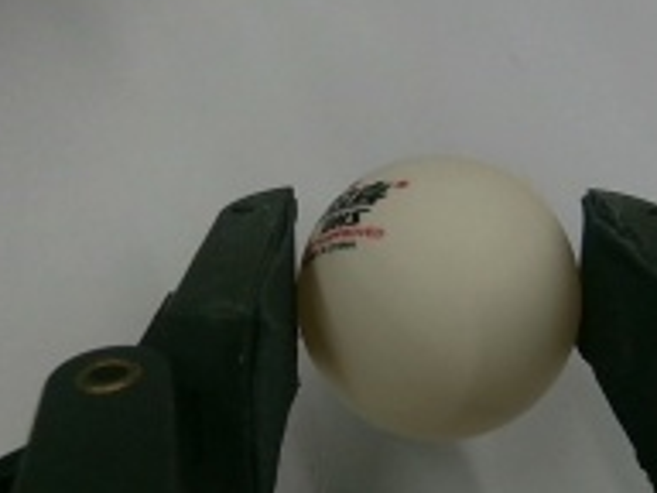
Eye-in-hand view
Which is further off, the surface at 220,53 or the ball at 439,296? the surface at 220,53
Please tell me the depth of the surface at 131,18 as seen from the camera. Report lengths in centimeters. around 17 centimeters
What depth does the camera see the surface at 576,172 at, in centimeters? around 16 centimeters
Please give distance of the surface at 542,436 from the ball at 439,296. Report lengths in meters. around 0.07 meters
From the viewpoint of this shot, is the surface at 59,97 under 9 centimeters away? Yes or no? no
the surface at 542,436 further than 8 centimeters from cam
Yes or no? yes
